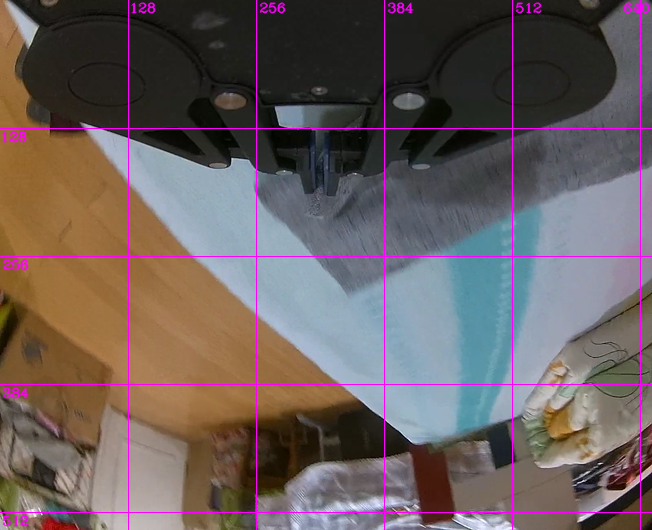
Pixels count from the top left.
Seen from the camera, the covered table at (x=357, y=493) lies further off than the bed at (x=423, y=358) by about 71cm.
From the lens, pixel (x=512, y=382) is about 56cm away.
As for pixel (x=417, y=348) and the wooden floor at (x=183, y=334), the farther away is the wooden floor at (x=183, y=334).
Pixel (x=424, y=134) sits 7cm from the camera.
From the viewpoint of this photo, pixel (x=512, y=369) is 50cm away.
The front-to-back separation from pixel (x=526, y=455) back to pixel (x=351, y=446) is 74cm.
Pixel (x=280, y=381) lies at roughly 129cm from the camera.
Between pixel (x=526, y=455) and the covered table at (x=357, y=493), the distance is 81cm.
